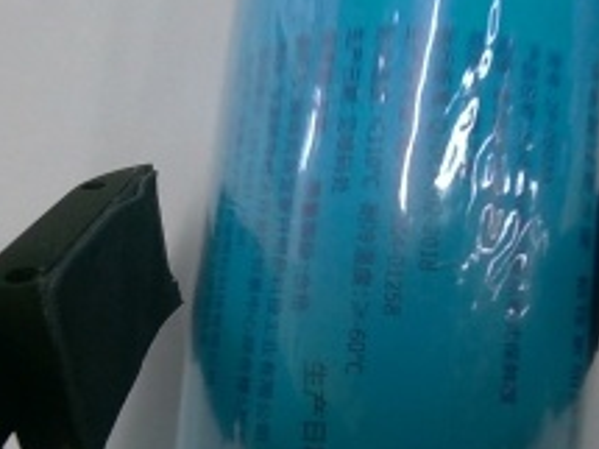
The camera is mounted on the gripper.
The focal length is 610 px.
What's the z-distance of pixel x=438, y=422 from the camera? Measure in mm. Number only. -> 67
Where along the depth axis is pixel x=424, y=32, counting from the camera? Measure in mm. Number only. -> 71
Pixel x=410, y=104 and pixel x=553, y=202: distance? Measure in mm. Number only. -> 21
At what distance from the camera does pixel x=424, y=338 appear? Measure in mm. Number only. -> 68
